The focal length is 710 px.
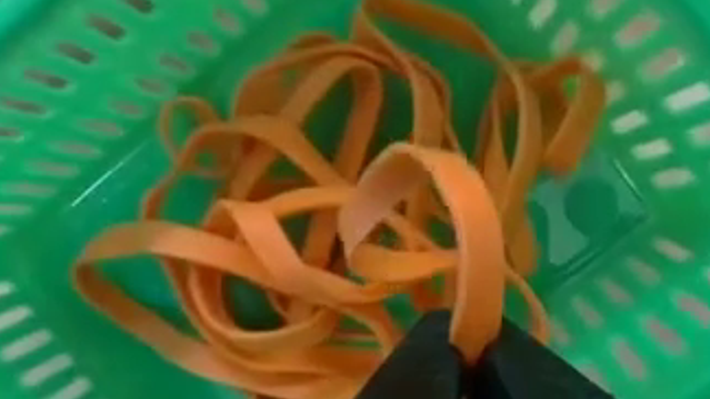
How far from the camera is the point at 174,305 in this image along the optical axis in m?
0.164

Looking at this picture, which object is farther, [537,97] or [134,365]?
[134,365]

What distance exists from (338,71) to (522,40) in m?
0.040

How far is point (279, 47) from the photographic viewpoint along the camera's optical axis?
0.516ft

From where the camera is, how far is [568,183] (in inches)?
5.98

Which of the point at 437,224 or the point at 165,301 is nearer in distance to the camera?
the point at 437,224

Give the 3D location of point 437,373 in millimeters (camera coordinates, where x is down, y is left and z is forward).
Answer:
(20, -9, 80)

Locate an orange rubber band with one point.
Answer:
[430, 215]

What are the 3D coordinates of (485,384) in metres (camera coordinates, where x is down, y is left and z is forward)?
(0.022, -0.016, 0.083)

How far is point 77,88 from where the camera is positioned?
0.134 meters

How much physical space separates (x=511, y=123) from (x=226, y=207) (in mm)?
61

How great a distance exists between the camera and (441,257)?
120 millimetres

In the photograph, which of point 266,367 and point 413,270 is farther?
point 266,367

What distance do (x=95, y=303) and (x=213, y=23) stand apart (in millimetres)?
64

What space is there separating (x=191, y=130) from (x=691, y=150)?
102 millimetres

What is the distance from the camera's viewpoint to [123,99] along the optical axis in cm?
14.7

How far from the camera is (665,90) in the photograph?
0.116 m

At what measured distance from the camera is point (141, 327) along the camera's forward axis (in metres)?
0.157
